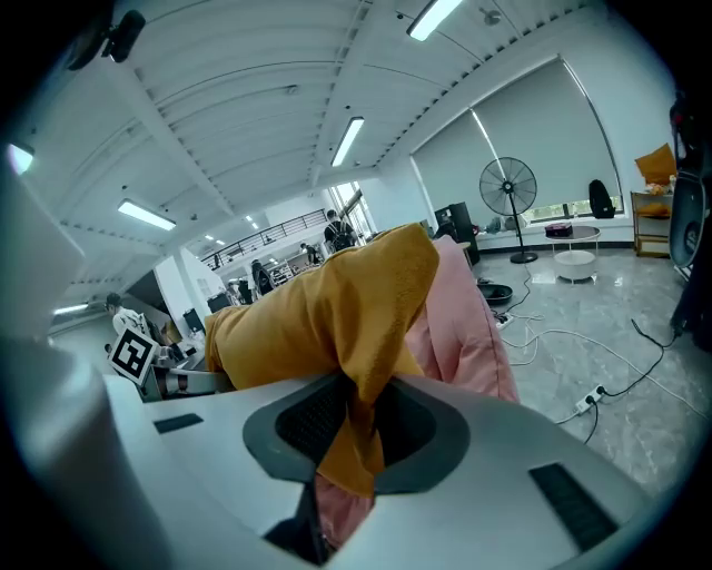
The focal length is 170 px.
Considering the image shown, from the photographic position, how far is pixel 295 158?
8.257 ft

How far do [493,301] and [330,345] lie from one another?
1.82 meters

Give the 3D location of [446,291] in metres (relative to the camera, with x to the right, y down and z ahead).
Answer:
(0.224, 0.013, 0.398)

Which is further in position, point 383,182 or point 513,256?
point 383,182

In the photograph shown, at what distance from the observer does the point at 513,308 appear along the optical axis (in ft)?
3.87

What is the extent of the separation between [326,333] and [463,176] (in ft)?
12.51

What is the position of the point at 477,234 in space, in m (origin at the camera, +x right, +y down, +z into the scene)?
(2.304, -1.004, 2.764)

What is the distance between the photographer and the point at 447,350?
35.7 cm

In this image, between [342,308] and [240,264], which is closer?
[342,308]

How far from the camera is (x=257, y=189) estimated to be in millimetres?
2891

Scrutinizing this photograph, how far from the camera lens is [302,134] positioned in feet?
6.43

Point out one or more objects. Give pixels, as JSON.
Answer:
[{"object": "pillow fabric", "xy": [357, 312]}]

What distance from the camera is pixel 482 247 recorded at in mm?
2782

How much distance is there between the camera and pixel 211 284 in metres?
4.79

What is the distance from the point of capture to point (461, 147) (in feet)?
7.44

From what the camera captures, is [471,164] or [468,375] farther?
[471,164]

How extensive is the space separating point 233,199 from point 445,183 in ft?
14.50

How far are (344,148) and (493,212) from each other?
282.0 centimetres
